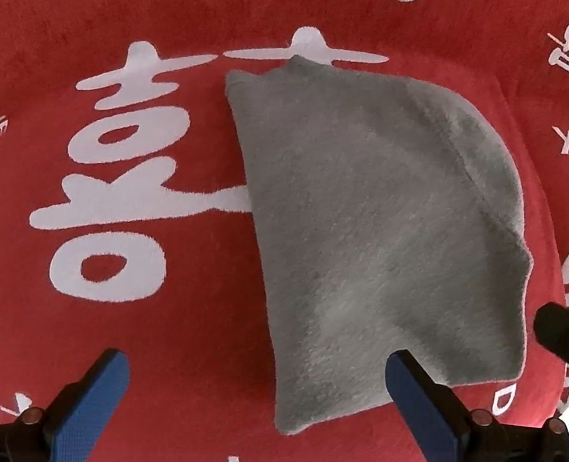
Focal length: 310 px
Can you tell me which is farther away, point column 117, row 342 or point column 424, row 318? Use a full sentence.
Between point column 117, row 342 and point column 424, row 318, the one lying at greater depth is point column 117, row 342.
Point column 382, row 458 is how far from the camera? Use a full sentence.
Point column 382, row 458 sits 0.199 m from the camera.
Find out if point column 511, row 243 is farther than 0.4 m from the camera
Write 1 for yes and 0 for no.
0
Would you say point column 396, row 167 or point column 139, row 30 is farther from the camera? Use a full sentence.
Of point column 396, row 167 and point column 139, row 30, the one sitting further away is point column 139, row 30.
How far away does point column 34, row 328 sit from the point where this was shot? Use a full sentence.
Judging by eye, point column 34, row 328 is 0.205 m from the camera.
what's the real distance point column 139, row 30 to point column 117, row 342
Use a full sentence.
A straight line from point column 139, row 30 to point column 117, row 342 would be 0.324 m long.
